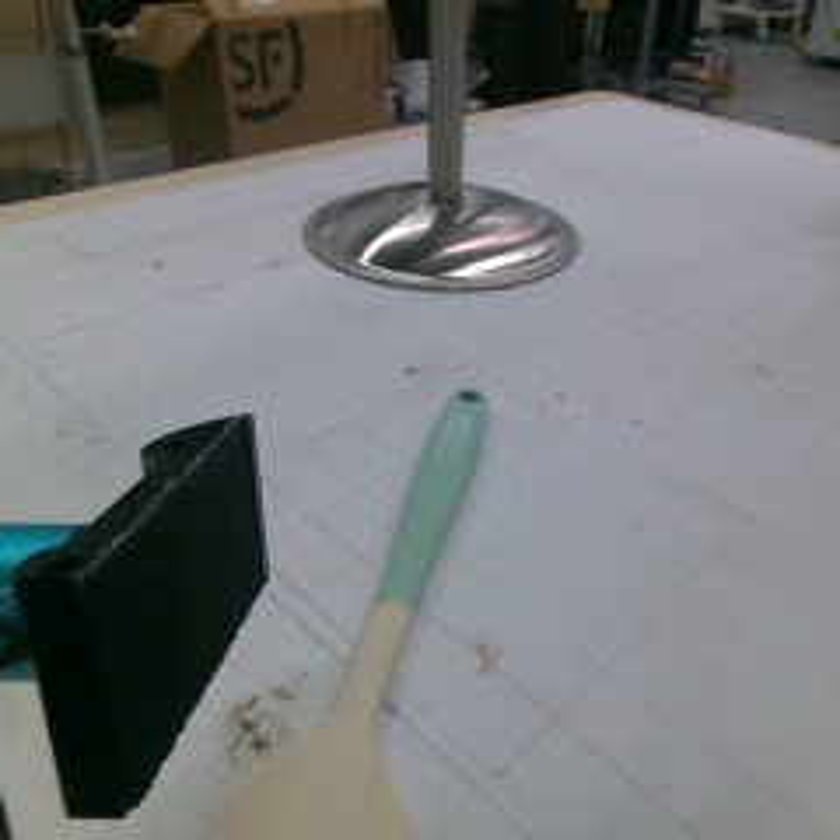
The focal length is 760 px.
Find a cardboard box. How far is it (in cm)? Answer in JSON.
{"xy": [271, 64], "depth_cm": 179.9}
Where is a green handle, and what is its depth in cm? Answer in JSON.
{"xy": [449, 449], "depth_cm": 25.2}
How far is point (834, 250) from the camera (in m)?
0.446
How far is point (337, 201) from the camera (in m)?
0.438
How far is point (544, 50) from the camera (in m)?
1.711
